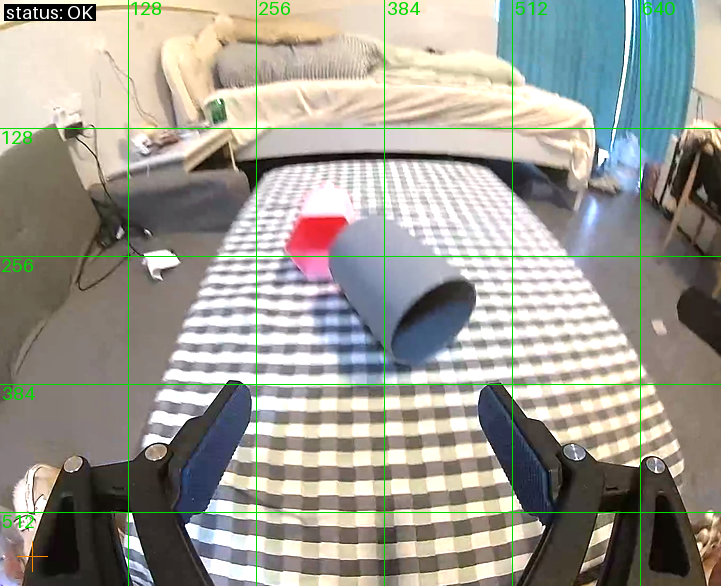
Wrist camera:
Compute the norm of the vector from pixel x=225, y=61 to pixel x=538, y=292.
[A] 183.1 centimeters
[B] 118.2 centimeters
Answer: A
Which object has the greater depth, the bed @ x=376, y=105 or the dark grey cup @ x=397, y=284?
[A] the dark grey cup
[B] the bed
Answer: B
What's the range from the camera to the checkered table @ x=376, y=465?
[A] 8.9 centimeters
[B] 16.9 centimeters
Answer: B
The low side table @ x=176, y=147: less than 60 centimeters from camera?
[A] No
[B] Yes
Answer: A
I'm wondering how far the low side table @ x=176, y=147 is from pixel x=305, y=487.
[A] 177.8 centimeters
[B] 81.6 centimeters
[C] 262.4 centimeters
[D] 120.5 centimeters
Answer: D
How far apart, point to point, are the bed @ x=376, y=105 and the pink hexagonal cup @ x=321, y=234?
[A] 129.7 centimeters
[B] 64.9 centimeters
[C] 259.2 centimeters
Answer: A
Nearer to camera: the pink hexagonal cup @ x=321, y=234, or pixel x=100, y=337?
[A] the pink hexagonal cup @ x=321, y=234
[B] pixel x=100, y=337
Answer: A
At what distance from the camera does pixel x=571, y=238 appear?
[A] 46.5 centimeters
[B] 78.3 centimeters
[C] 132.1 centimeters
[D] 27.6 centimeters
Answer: C
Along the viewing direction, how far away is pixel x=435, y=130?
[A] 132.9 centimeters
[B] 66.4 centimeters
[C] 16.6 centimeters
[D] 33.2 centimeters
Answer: A
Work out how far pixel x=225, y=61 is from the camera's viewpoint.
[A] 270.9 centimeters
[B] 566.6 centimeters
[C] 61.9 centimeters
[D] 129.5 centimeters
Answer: D
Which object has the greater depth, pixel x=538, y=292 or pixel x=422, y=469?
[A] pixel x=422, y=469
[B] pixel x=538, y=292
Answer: B
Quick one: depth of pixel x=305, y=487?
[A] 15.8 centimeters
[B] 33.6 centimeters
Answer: A
